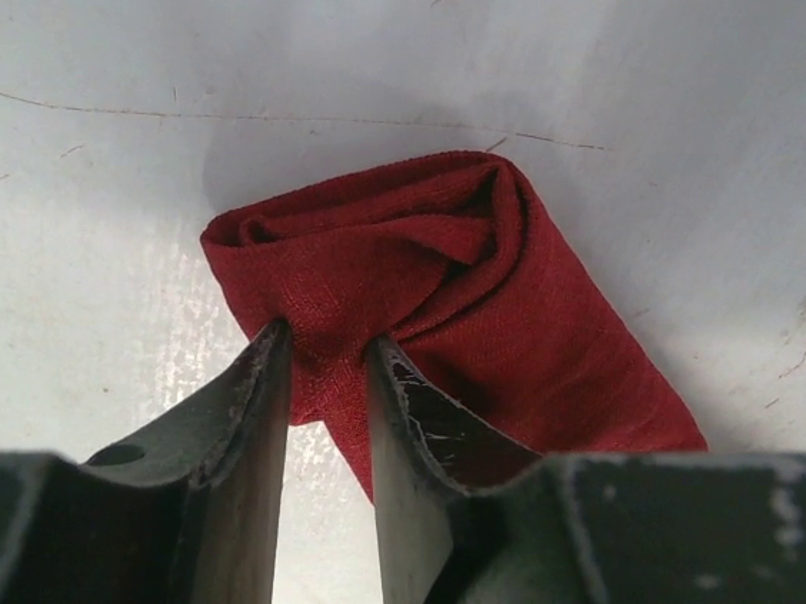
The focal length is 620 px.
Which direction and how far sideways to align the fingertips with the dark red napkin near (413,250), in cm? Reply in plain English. Should be 2.0 cm right.
